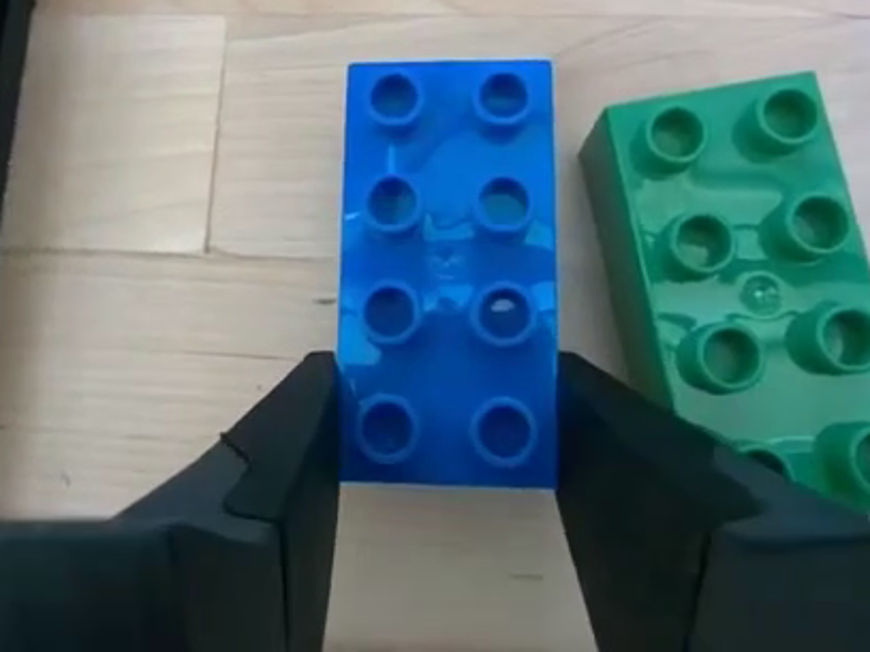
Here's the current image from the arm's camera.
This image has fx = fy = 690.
In the camera's view, which way would the green block seen at x=759, y=351 need to slide to line up with the blue block seen at x=449, y=202: left or right?

left

Shifting my gaze from the blue block seen at x=449, y=202 to the green block seen at x=759, y=351 in this shot, do my eyes move left or right?

right

Cropping in from just one edge, from which edge, top or bottom, would the green block seen at x=759, y=351 survive longer than the blue block seen at x=449, y=202?

top

